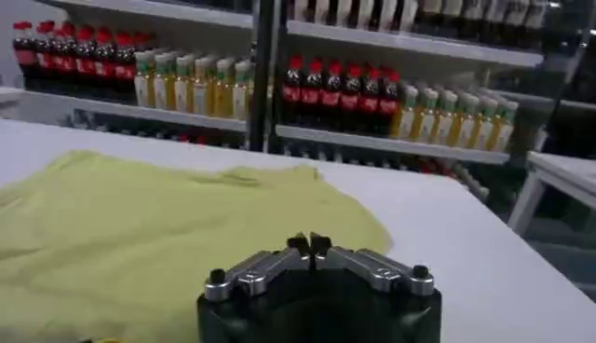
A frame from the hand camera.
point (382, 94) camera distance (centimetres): 111
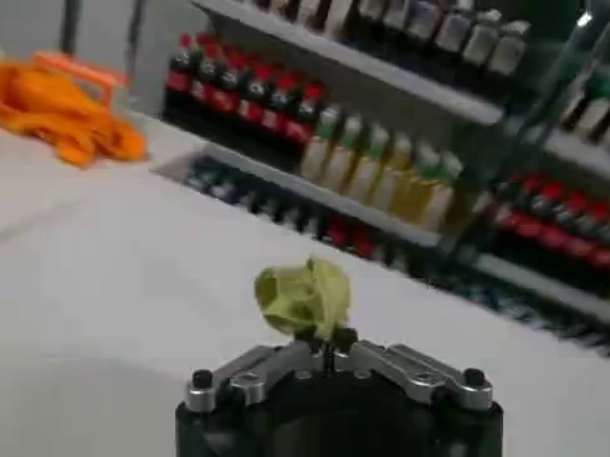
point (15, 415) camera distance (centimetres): 25
